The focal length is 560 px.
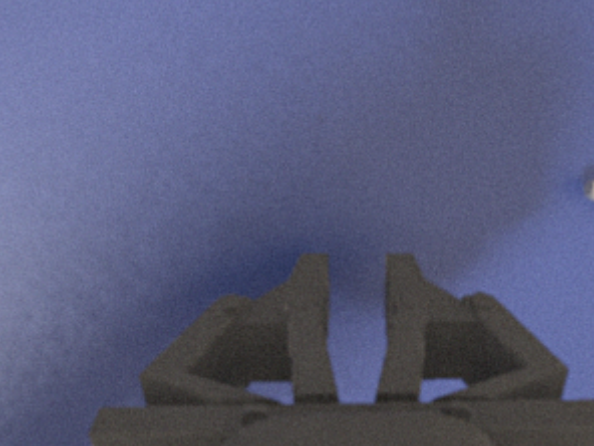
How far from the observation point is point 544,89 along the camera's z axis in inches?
6.37

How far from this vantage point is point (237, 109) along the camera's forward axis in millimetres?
146

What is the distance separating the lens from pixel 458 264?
168 mm

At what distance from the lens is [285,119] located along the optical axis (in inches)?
5.87

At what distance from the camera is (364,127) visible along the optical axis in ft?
0.504

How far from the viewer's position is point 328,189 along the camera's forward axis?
0.509 ft

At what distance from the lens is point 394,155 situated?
15.7 centimetres

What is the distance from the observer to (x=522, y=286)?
0.174m
